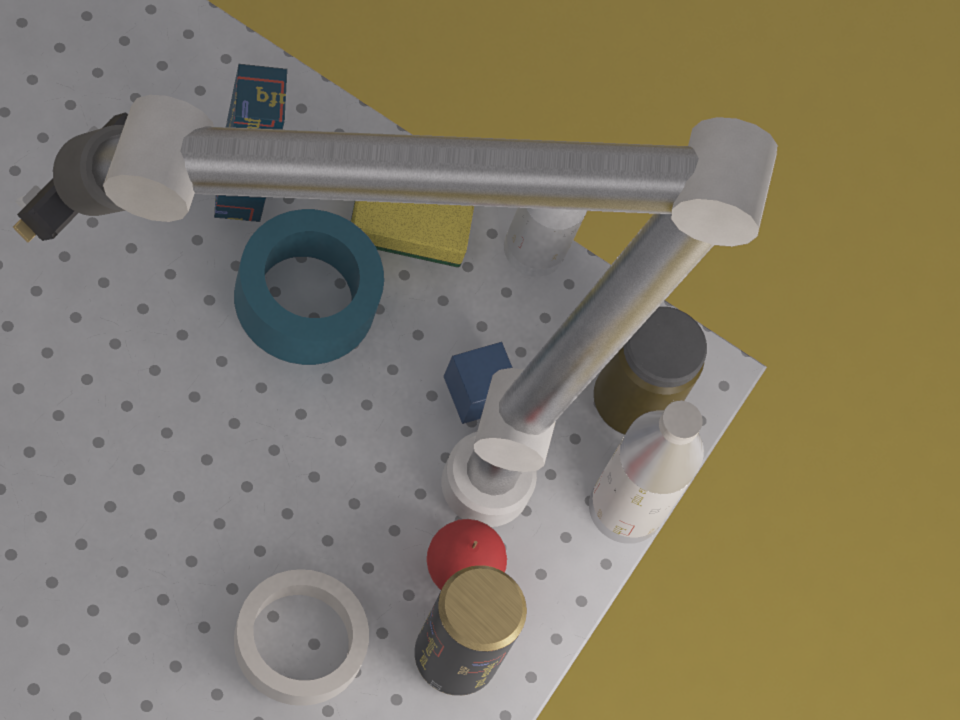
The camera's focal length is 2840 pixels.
**Question:** Let me know whether the can located at column 470, row 630 is farther from the camera than 3 m.
**Answer:** Nope

**Question:** Let me know whether the jar located at column 651, row 368 is farther from the camera than 0.98 m.
**Answer:** Yep

**Question:** Let me know whether the spot at column 612, row 418 is farther from the camera than 4 m.
**Answer:** Nope

**Question:** Let me know whether the spot at column 385, row 240 is farther from the camera than 0.9 m.
**Answer:** Yep

**Question:** Let me know whether the spot at column 641, row 441 is farther from the camera than 3 m.
**Answer:** Nope

**Question:** Let me know whether the spot at column 39, row 214 is farther from the camera than 3 m.
**Answer:** Nope

**Question:** The spot at column 448, row 523 is how far from the camera? Give it in metres. Tell me briefly.
**Answer:** Roughly 2.19 m from the viewpoint.

**Question:** From this vantage point, how far off is the spot at column 206, row 223? Give it in metres. Tell me briefly.
**Answer:** Close to 2.30 m.

